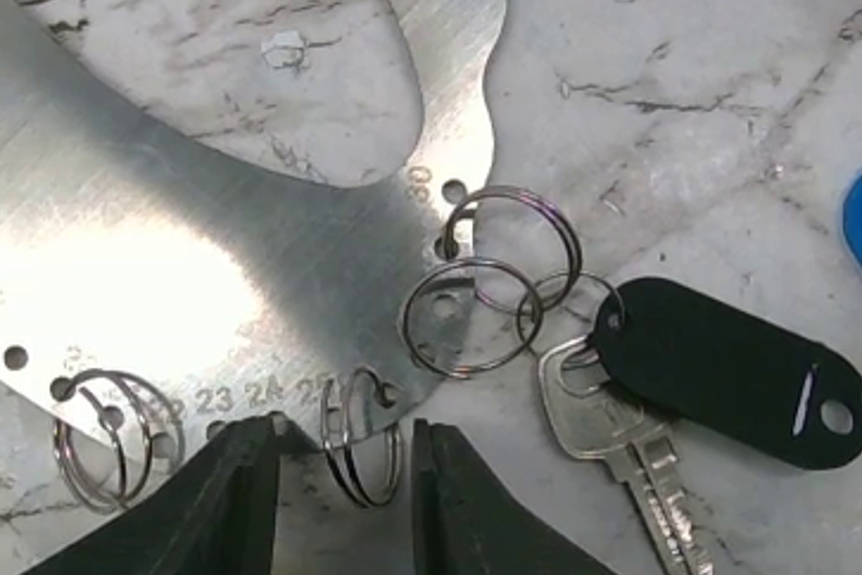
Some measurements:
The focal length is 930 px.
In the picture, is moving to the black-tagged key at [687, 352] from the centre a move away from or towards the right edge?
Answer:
towards
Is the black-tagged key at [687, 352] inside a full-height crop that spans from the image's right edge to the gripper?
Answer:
yes
